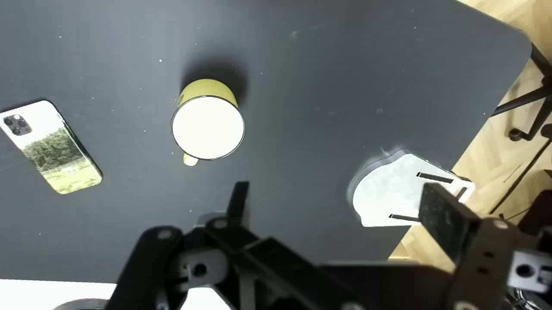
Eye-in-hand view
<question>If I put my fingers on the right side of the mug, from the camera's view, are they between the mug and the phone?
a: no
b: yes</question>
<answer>a</answer>
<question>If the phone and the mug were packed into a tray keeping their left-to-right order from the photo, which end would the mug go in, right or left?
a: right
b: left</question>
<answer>a</answer>
